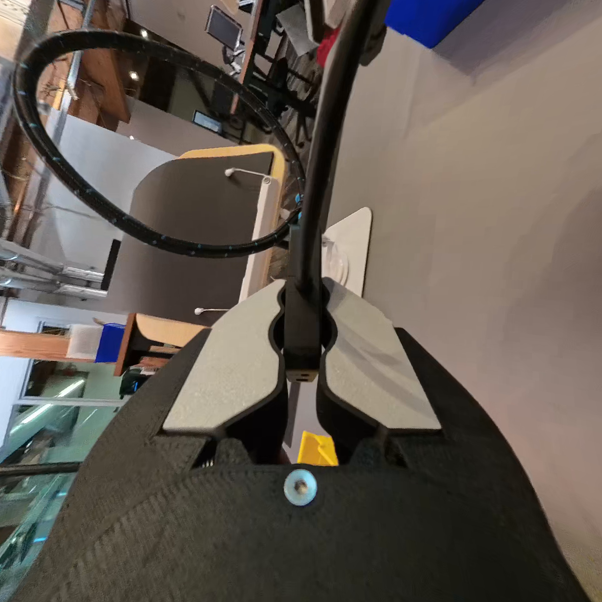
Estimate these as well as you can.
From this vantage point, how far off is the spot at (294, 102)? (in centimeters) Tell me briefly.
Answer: The camera sees the spot at (294, 102) at a depth of 235.9 centimeters.
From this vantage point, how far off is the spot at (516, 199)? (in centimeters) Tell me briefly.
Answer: The camera sees the spot at (516, 199) at a depth of 24.3 centimeters.
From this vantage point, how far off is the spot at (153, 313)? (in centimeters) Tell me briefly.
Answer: The camera sees the spot at (153, 313) at a depth of 45.4 centimeters.
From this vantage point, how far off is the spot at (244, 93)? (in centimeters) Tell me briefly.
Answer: The camera sees the spot at (244, 93) at a depth of 15.1 centimeters.
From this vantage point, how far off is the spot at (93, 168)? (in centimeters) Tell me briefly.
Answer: The camera sees the spot at (93, 168) at a depth of 395.7 centimeters.
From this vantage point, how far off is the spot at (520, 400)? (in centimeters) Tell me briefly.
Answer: The camera sees the spot at (520, 400) at a depth of 21.1 centimeters.
